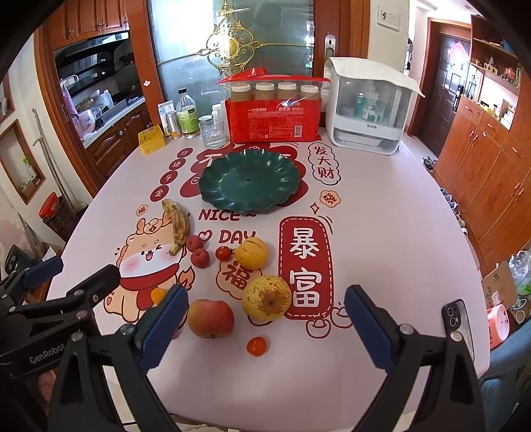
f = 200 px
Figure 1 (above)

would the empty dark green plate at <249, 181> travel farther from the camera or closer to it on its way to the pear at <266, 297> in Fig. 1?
Closer.
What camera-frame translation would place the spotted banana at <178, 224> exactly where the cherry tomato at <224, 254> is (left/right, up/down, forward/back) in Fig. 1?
Right by 103mm / down by 52mm / back by 30mm.
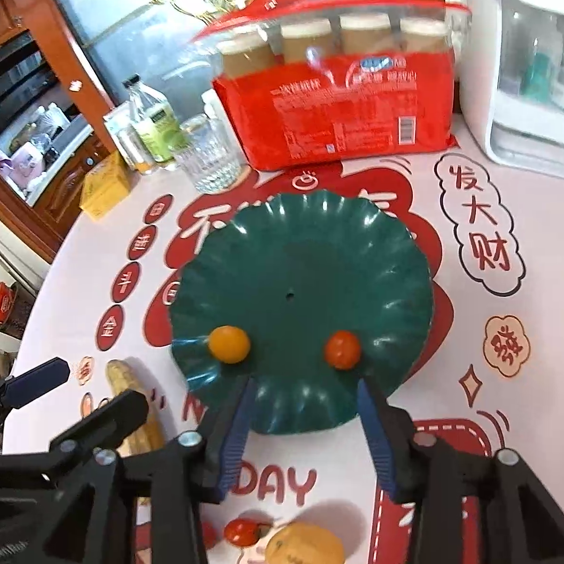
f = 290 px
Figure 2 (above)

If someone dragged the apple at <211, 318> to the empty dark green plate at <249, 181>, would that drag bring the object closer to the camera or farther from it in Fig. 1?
Farther.
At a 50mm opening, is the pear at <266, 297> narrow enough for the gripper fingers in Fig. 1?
Nope.
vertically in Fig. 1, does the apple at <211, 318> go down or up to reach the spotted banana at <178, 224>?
Up.
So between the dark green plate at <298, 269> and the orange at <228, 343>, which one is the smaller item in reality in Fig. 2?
The orange.
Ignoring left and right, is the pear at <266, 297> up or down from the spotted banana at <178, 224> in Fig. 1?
Down.
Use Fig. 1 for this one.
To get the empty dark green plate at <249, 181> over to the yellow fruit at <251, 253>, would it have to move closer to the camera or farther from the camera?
Closer.
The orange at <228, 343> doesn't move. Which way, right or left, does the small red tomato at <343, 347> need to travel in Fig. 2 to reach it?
Left.
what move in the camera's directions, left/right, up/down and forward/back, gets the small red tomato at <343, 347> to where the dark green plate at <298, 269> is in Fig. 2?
Left by 35mm / up by 66mm / forward by 65mm.
